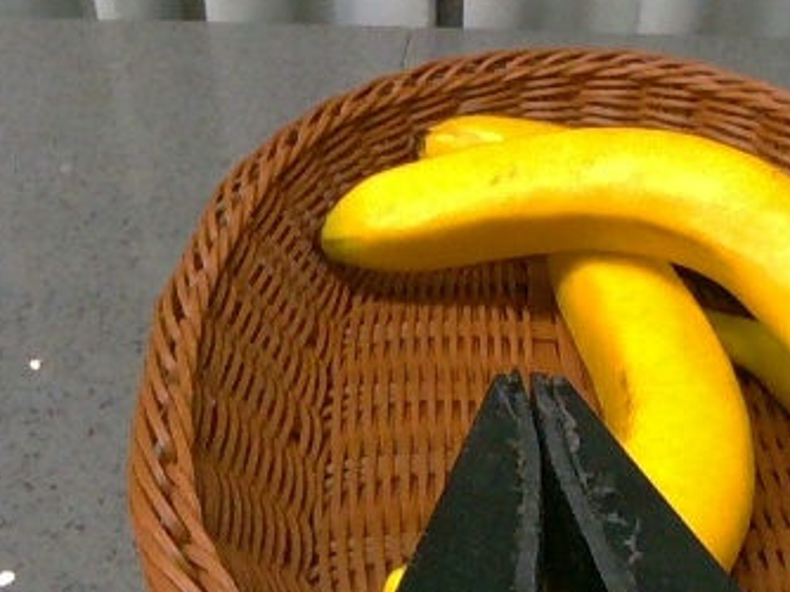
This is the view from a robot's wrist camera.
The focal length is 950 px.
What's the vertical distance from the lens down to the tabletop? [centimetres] 23.5 cm
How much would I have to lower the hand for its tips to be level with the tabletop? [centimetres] 16.4 cm
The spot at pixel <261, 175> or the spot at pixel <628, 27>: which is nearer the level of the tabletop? The spot at pixel <628, 27>
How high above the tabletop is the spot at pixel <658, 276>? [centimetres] 4.9 cm
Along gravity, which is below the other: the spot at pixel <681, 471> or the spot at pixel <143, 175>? The spot at pixel <143, 175>
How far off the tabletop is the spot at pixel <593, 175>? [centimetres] 7.9 cm
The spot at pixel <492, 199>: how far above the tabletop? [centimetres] 6.8 cm
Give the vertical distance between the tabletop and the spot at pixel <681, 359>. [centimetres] 4.9 cm
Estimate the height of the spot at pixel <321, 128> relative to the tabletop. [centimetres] 6.5 cm
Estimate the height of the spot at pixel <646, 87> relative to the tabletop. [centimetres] 6.2 cm
